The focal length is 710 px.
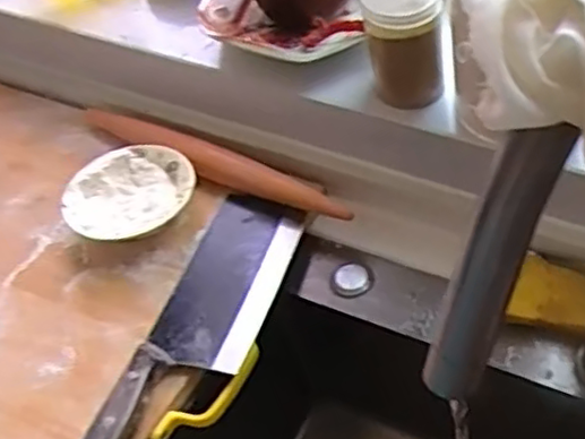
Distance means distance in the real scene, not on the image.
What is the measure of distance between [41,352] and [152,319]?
0.088 meters

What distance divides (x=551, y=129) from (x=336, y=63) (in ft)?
1.512

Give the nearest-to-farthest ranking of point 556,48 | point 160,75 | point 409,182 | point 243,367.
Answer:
1. point 556,48
2. point 243,367
3. point 409,182
4. point 160,75

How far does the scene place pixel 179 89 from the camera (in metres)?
0.769

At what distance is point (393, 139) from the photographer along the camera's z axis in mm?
679

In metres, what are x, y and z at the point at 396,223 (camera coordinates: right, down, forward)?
(0.104, 0.004, 0.697)

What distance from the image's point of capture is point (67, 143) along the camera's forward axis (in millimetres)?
822

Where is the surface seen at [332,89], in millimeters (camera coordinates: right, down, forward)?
(39, -118, 651)

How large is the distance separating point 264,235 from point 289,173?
0.074 m

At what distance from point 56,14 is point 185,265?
315 millimetres

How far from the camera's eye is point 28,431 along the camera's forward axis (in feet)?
1.999

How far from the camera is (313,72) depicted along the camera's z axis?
0.654 metres

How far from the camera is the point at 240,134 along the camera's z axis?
75.0 cm

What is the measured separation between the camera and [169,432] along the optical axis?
0.590 m

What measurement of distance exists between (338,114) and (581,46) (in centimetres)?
48.6

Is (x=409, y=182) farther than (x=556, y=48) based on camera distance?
Yes

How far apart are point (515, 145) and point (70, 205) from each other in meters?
0.558

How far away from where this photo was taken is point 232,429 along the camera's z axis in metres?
0.747

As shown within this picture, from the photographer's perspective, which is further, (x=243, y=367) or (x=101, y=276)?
(x=101, y=276)

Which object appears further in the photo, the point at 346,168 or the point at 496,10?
the point at 346,168

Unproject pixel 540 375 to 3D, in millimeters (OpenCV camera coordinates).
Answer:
(206, 131, 565)

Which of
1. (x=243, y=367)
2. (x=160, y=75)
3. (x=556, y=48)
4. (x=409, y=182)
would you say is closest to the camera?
(x=556, y=48)

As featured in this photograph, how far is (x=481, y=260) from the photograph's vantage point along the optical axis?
239mm
